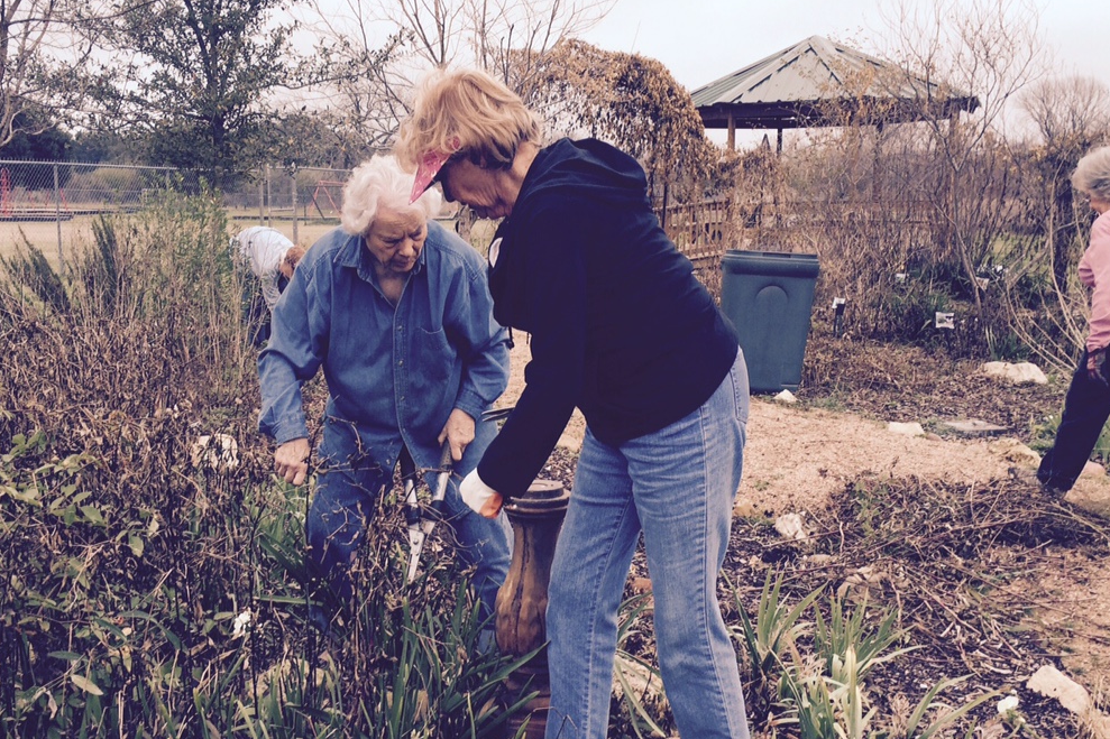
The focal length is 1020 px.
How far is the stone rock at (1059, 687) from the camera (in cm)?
305.3
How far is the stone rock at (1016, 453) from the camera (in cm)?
577.7
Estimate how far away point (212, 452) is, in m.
2.391
